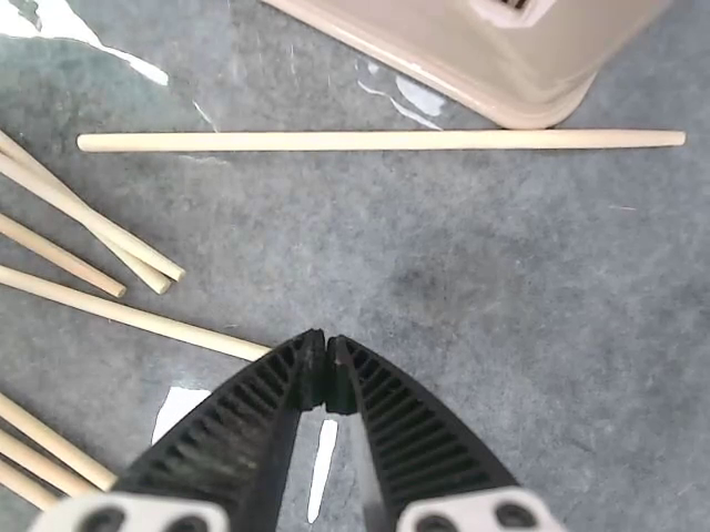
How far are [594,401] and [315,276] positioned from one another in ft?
0.32

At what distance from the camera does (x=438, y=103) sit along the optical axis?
0.537 feet

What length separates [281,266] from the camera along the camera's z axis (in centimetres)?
17.0

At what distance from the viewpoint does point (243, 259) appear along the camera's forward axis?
17.2cm

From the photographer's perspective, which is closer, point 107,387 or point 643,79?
point 643,79

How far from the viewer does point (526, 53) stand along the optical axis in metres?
0.12

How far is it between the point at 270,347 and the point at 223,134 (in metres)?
0.07

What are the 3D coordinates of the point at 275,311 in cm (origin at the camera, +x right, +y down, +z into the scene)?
(-2.5, 1.8, 17.0)

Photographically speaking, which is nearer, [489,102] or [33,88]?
[489,102]

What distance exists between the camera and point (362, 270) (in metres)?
0.17

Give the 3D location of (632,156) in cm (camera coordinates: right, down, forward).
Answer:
(8.8, -3.2, 15.7)

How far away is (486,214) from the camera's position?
0.16 metres

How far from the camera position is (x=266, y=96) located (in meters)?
0.17

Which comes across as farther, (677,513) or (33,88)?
(33,88)

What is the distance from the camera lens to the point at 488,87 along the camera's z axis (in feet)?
0.50

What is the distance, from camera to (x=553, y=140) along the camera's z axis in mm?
157

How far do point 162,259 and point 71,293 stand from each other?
35 mm

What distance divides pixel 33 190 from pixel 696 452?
0.774 feet

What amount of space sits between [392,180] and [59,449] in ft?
0.48

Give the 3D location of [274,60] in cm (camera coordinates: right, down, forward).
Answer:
(-2.5, -6.7, 17.0)

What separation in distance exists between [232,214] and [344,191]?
0.04m
